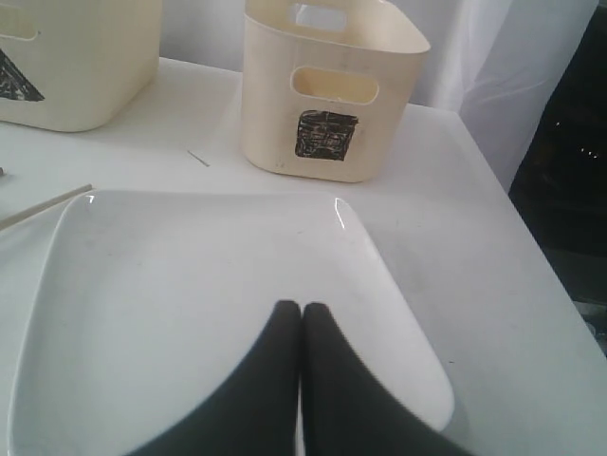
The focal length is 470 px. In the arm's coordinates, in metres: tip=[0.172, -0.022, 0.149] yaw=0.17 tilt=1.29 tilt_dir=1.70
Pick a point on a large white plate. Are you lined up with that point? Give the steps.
Large white plate: pixel (191, 286)
Where the gripper would land if lowered straight down: below the picture
Error right in the picture: about -0.057 m
Error up in the picture: about 0.166 m
Picture right, in the arm's axes = (cos(yaw), sin(yaw)) = (cos(0.17), sin(0.17)) = (0.986, 0.169)
Picture up, in the arm's axes = (-sin(yaw), cos(yaw)) = (-0.169, 0.986)
Move = error right * picture right + error up * picture up = -0.057 * (0.986, 0.169) + 0.166 * (-0.169, 0.986) = (-0.084, 0.154) m
Goal = tip + move = (0.172, -0.022) + (-0.084, 0.154) = (0.088, 0.132) m
Length of the move = sqrt((-0.084)^2 + 0.154^2) = 0.175 m
Lined up (within 0.02 m)? 0.175 >= 0.02, so no
